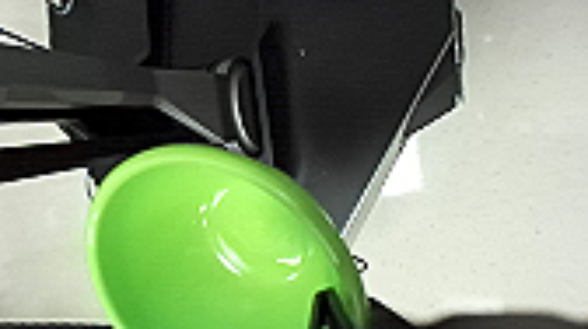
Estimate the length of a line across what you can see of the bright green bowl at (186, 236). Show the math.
True span ≈ 11.5 cm
Edge pixels: (89, 236), (337, 236)
Apparent span = 337 − 89 = 248 px
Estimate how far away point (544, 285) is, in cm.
64.8
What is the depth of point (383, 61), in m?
0.38
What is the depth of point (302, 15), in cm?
40.0
